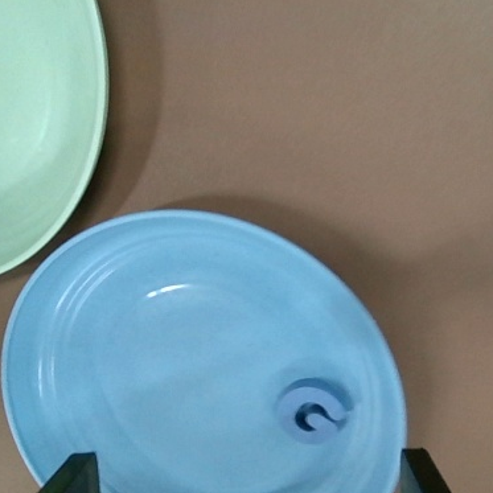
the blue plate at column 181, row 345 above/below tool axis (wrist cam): Up 1.1cm
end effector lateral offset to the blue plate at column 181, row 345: Left 4.1cm
